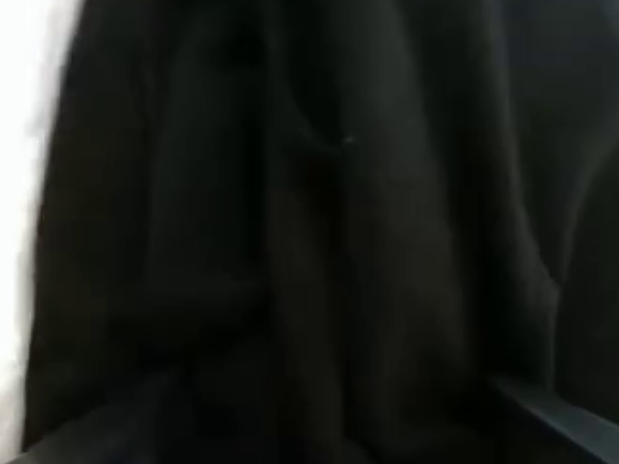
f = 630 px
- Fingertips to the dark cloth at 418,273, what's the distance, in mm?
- 28 mm
